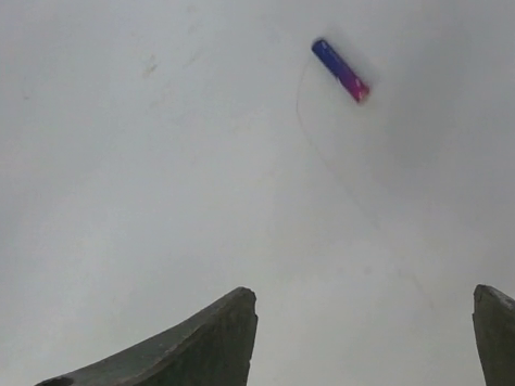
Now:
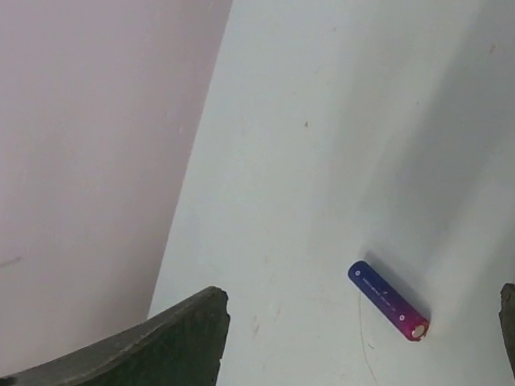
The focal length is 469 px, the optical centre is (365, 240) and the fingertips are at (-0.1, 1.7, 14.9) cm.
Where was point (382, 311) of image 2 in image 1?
[342, 76]
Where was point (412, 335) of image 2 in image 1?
[360, 99]
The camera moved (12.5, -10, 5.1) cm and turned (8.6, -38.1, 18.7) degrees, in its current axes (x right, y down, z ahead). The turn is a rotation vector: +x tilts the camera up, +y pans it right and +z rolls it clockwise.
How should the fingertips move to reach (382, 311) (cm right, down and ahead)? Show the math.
Match in image 1: (342, 76)
Lens distortion: small
Without the rotation = (342, 76) rotated by (-8.6, 38.1, -18.7) degrees = (630, 93)
Disparity in x = 630 − 382 = 248 px
Pixels from centre = 630 − 365 = 265 px
Depth = (focal length × move right − pixels from centre × move ahead) / disparity = (469 × 12.5 − 265 × 5.1) / 248 = (5862.5 − 1351.5) / 248 = 4511 / 248 = 18.2 cm
Right of the camera = (x − centre x) × depth / focal length = (382 − 365) × 18.2 / 469 = 0.7 cm
Down from the camera = (y − centre y) × depth / focal length = (311 − 240) × 18.2 / 469 = 2.8 cm
Offset = (right, down, depth) − fingertips = (0.7, 2.8, 18.2) − (-0.1, 1.7, 14.9) = (0.8, 1.1, 3.3) cm
If I closed now, would that point be between the fingertips? no
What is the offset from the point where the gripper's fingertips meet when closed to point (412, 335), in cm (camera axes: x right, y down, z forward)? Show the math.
Match in image 1: (360, 99)
Lens distortion: small
Without the rotation = (360, 99) rotated by (-8.6, 38.1, -18.7) degrees = (663, 105)
Disparity in x = 663 − 412 = 251 px
Pixels from centre = 663 − 365 = 298 px
Depth = (focal length × move right − pixels from centre × move ahead) / disparity = (469 × 12.5 − 298 × 5.1) / 251 = (5862.5 − 1519.8) / 251 = 4342.7 / 251 = 17.3 cm
Right of the camera = (x − centre x) × depth / focal length = (412 − 365) × 17.3 / 469 = 1.7 cm
Down from the camera = (y − centre y) × depth / focal length = (335 − 240) × 17.3 / 469 = 3.5 cm
Offset = (right, down, depth) − fingertips = (1.7, 3.5, 17.3) − (-0.1, 1.7, 14.9) = (1.8, 1.8, 2.4) cm
If I closed now, would that point be between the fingertips? no
